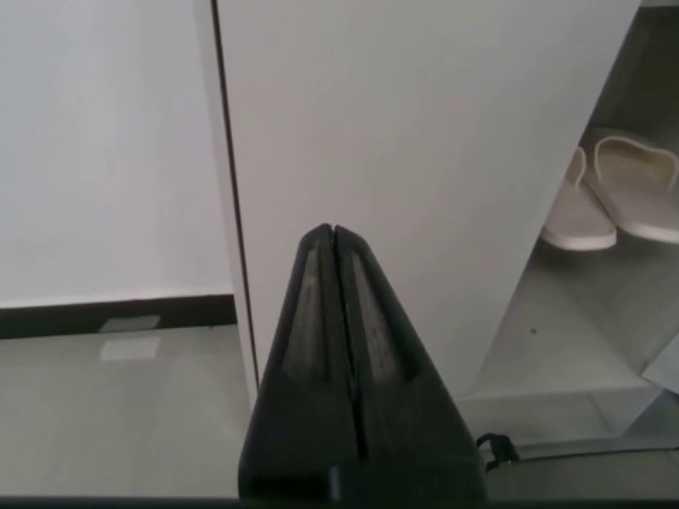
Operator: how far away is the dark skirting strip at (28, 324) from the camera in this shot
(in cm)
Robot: 82.8 centimeters
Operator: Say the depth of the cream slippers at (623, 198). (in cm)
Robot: 56.8 centimeters
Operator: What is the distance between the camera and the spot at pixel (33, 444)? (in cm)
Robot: 70.0 centimeters
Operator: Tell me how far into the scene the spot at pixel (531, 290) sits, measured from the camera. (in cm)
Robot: 82.2 centimeters
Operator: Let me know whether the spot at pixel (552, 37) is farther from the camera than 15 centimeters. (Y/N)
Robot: Y
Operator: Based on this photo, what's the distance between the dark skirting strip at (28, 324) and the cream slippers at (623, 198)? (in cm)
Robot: 97.9 centimeters
